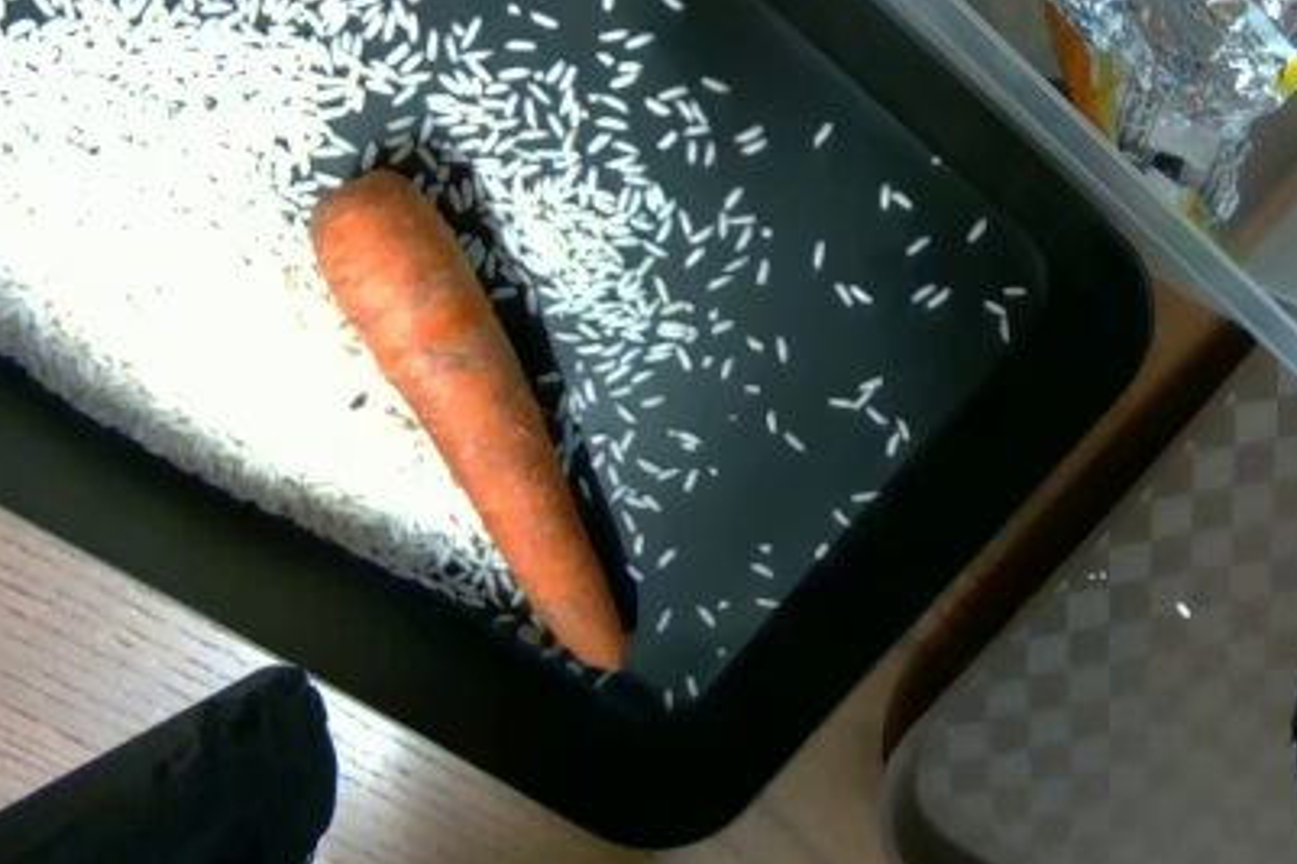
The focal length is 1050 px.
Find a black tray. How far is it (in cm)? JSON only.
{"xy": [651, 771], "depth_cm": 28.3}
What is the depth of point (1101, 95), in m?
0.21
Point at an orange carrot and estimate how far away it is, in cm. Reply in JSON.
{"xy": [392, 263], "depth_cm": 21.8}
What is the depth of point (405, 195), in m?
0.22
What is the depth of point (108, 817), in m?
0.07
